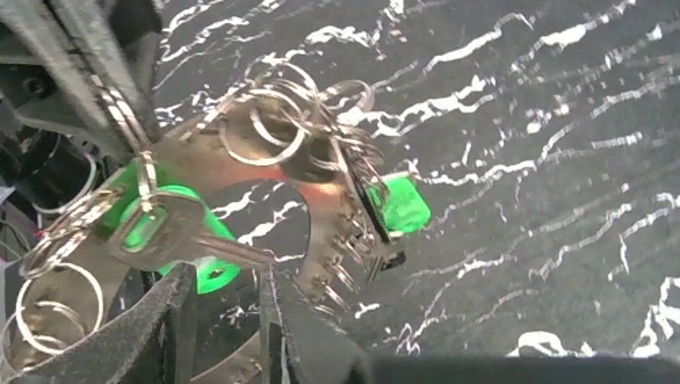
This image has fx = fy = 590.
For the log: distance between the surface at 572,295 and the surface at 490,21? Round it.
Around 9 inches
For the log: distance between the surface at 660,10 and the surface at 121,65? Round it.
Around 16 inches
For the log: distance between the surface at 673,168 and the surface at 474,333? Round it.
Around 6 inches
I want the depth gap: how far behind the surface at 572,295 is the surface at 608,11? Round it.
Around 4 inches
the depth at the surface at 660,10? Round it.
Around 17 inches
